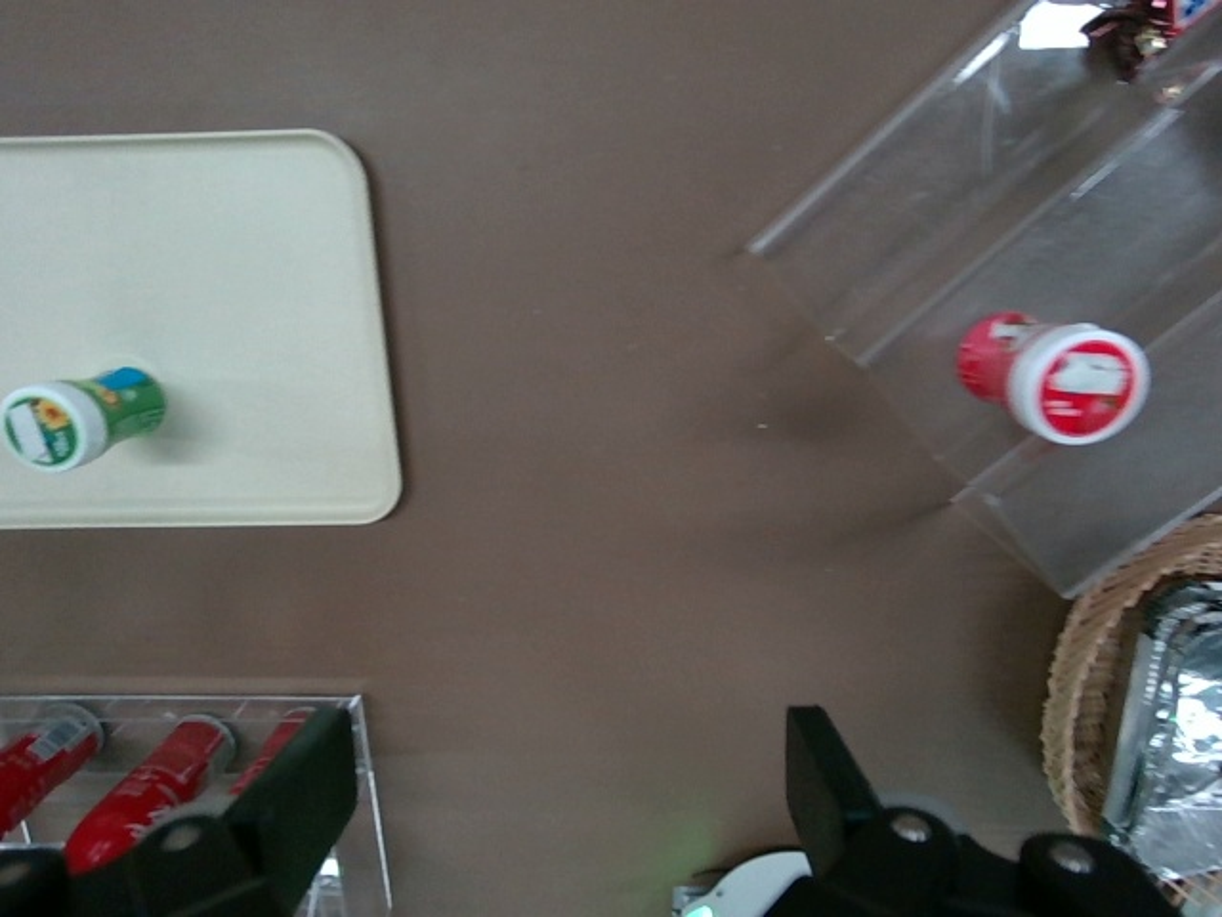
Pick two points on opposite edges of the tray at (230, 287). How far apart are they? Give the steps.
Actual span ≈ 27.4 cm
Edge pixels: (195, 134), (201, 525)
Span in pixels = √((201 − 195)² + (525 − 134)²) = 391 px
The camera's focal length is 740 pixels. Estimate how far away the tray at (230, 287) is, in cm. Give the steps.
Depth = focal length × actual span ÷ span in pixels = 740 × 27.4 ÷ 391 = 51.9 cm
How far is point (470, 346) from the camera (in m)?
0.508
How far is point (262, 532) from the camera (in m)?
0.552
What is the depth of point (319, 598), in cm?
56.8
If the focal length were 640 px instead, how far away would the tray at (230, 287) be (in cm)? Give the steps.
Depth = focal length × actual span ÷ span in pixels = 640 × 27.4 ÷ 391 = 44.8 cm
